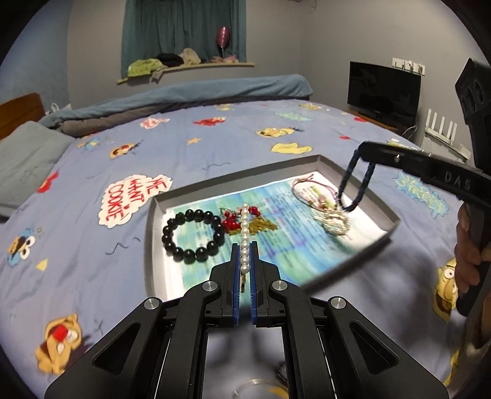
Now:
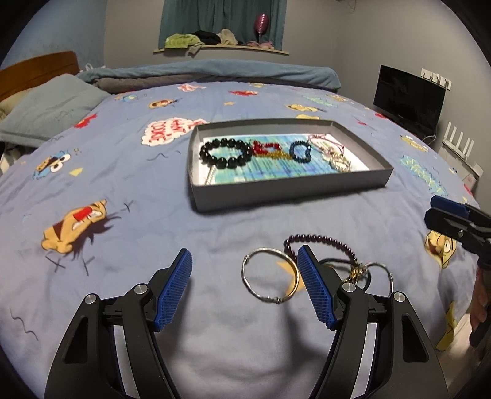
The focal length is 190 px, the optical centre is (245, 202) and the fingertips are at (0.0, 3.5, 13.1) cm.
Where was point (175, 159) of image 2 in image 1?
[135, 251]
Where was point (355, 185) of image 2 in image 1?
[358, 258]
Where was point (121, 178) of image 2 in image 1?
[86, 279]
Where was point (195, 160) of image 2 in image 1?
[156, 252]
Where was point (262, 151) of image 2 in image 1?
[237, 225]
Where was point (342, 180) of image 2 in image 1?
[343, 260]
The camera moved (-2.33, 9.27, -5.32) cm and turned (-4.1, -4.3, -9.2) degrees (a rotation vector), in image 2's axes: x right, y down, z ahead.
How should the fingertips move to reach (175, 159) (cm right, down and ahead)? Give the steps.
Match in image 1: (135, 251)
Lens distortion: too large to triangulate
Depth: about 27.7 cm
Right of the camera: about -10.9 cm
Down from the camera: about -6.8 cm
Offset = (right, down, depth) - fingertips = (-10.9, -6.8, 27.7) - (0.0, 3.5, 13.1) = (-10.9, -10.3, 14.6) cm
Between the fingers? no
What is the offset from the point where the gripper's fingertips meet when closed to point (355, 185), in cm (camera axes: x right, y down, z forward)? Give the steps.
Match in image 1: (358, 258)
Lens distortion: too large to triangulate
Depth: about 22.5 cm
Right of the camera: about 15.0 cm
Down from the camera: about -2.3 cm
Offset = (right, down, depth) - fingertips = (15.0, -2.3, 22.5) - (0.0, 3.5, 13.1) = (15.0, -5.8, 9.4) cm
Between the fingers? no
